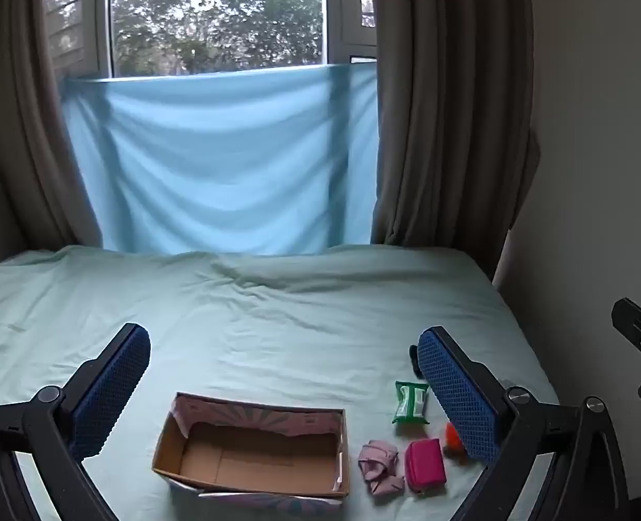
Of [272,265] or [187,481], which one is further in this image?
[272,265]

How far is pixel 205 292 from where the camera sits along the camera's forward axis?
2.793 ft

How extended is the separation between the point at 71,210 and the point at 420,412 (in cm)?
126.8

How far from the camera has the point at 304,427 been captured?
512 millimetres

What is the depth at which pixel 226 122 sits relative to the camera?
957 mm

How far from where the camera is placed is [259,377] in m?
0.645

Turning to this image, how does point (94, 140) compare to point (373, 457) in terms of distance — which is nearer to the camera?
point (373, 457)

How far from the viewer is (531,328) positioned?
86.3 cm

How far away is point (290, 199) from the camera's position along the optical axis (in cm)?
113.4

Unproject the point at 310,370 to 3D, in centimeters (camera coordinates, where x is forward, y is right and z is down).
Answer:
(66.8, -1.9, 24.2)

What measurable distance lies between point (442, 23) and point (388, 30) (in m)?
0.170

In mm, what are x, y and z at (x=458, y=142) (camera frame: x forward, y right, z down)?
(881, 440, -356)

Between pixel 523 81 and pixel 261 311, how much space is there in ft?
3.480

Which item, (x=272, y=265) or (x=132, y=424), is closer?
(x=132, y=424)

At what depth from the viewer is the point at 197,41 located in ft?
2.699

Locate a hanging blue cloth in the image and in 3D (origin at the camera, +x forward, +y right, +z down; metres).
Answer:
[217,163], at (1.029, -0.353, -0.339)

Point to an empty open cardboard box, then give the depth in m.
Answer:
(254, 452), 0.496 m

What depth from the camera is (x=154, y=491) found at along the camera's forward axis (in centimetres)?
39.5

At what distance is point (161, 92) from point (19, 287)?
0.849 m

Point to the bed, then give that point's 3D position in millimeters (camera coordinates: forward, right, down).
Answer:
(233, 312), at (800, -223, 138)
